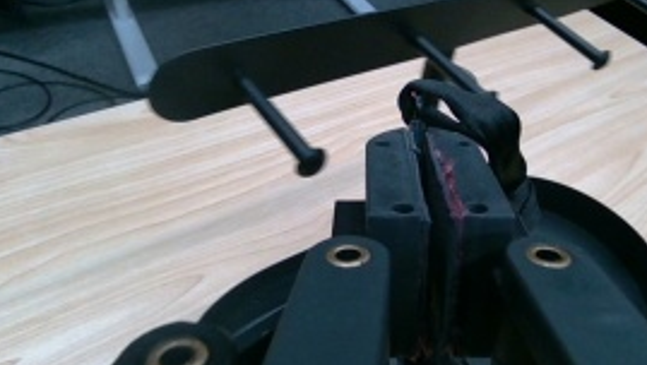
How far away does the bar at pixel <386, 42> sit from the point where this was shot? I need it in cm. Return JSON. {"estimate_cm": 17.5}
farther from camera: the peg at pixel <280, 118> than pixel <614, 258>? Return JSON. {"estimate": false}
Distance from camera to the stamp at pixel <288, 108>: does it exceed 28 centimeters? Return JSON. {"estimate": null}
